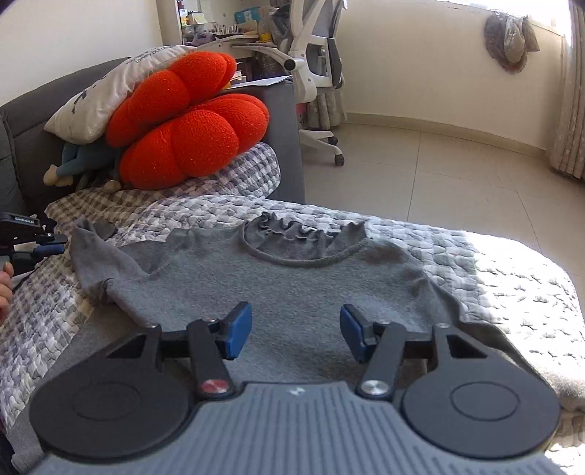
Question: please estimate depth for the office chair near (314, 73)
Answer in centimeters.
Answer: I'd estimate 108.3 cm.

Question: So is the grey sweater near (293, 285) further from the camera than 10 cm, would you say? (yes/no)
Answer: yes

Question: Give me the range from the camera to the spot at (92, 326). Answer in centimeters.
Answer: 22.8 cm, roughly.

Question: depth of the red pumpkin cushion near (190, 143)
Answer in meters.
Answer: 0.432 m, roughly.

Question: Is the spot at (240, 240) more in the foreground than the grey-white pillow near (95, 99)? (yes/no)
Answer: yes

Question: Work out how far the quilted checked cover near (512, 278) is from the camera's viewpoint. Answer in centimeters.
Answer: Depth: 21.8 cm.

